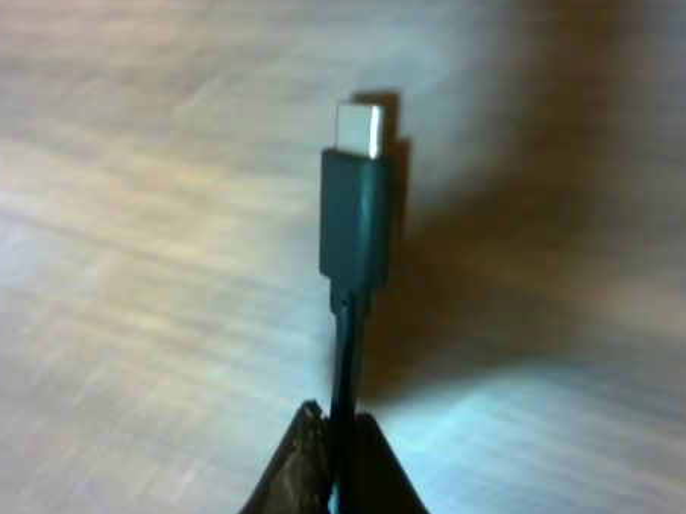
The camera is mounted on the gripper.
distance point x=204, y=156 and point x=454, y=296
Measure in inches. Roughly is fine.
2 inches
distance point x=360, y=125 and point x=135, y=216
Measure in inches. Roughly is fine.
2 inches
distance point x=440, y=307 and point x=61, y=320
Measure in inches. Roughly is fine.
4 inches
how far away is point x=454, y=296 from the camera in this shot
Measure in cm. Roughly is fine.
9 centimetres
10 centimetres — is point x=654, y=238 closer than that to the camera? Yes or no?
yes
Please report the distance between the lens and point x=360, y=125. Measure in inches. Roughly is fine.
3 inches
